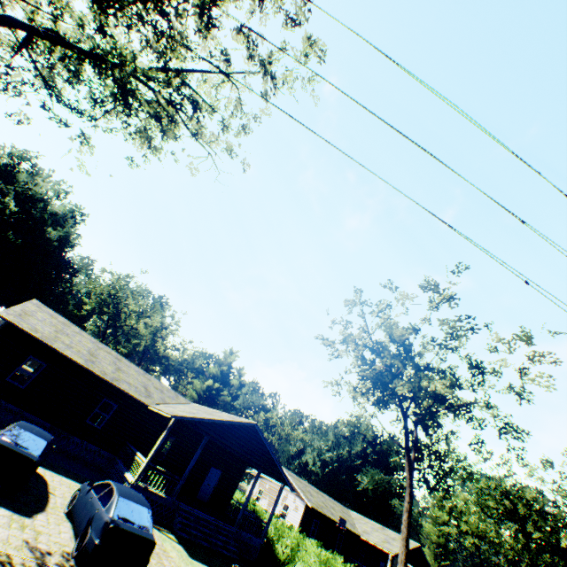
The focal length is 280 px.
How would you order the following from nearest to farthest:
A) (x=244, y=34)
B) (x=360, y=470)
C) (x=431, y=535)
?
(x=244, y=34)
(x=360, y=470)
(x=431, y=535)

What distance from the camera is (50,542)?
8086 millimetres

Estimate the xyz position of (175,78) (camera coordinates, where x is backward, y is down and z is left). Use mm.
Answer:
(-13617, -9851, 5170)

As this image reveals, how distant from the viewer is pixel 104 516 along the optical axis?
8445 millimetres

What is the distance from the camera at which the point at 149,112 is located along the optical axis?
52.3ft

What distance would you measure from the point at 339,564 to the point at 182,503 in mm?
11869

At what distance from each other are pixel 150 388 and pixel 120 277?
3689cm

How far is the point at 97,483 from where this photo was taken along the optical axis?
34.2ft

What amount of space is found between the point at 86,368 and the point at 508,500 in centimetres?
5280

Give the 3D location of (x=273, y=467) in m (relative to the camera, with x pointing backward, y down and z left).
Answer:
(-20.39, 13.22, 0.73)

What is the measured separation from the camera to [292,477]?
35438mm

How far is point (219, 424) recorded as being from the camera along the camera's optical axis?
18438 millimetres

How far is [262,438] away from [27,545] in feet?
45.6

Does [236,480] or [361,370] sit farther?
[361,370]

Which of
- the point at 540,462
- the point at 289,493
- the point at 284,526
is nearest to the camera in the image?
the point at 284,526

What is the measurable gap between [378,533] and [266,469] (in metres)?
27.6

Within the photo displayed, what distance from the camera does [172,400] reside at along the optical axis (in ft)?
78.0

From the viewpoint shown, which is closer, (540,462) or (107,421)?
(107,421)

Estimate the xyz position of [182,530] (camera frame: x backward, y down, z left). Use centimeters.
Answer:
(-1602, 1394, 568)

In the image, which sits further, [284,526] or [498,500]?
[498,500]

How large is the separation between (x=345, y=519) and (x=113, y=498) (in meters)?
33.9

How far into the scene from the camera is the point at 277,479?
67.0 ft

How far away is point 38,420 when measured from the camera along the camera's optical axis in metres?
16.6
